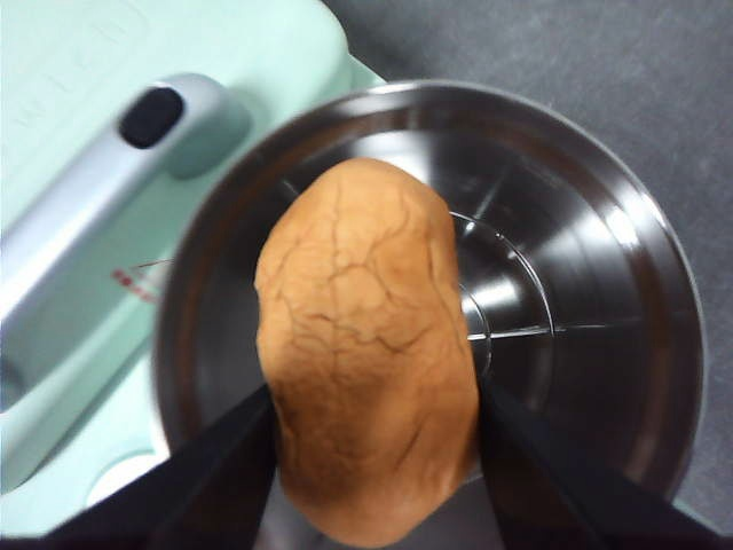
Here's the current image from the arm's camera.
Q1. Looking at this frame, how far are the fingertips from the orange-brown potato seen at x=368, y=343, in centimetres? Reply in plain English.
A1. The Euclidean distance from the gripper fingertips to the orange-brown potato seen at x=368, y=343 is 2.2 cm.

